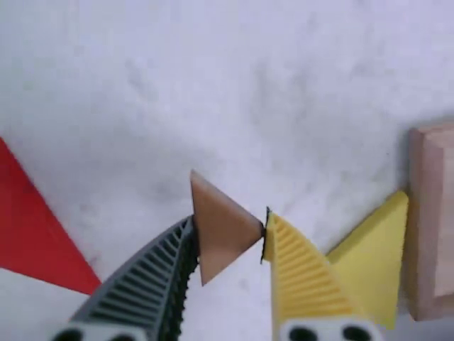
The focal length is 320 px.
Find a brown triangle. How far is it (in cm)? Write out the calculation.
Location: (216, 227)
Edges: (197, 228), (259, 220)
Span in the image = √((259 - 197)² + (228 - 220)²) = 63 px
Real span ≈ 2.3 cm
Depth = focal length × real span / span in the image = 320 × 2.3 / 63 = 11.7 cm
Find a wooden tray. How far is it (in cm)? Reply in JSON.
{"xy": [433, 213], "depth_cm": 15.5}
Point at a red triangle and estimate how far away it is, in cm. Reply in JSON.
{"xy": [32, 227], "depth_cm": 15.3}
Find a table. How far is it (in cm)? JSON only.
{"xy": [234, 84], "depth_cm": 12.8}
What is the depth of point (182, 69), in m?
0.125
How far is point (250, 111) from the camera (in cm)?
13.3
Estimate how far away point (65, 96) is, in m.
0.130
